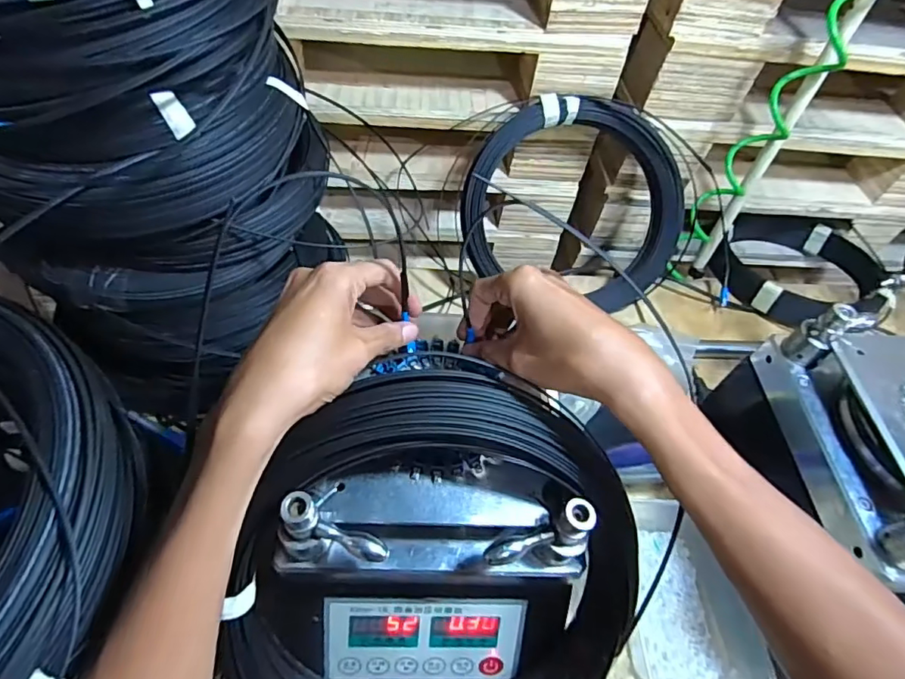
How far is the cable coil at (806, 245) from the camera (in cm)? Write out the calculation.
Edges: (749, 214), (862, 302)
Real span ≈ 23.8 cm
Span in pixels = √((862 − 749)² + (302 − 214)²) = 143 px
Focal length ≈ 530 px
Depth = focal length × real span / span in pixels = 530 × 23.8 / 143 = 88.2 cm
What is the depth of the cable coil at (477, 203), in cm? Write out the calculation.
Edges: (459, 206), (686, 207)
Real span ≈ 32.8 cm
Span in pixels = √((686 − 459)² + (207 − 206)²) = 227 px
Depth = focal length × real span / span in pixels = 530 × 32.8 / 227 = 76.6 cm
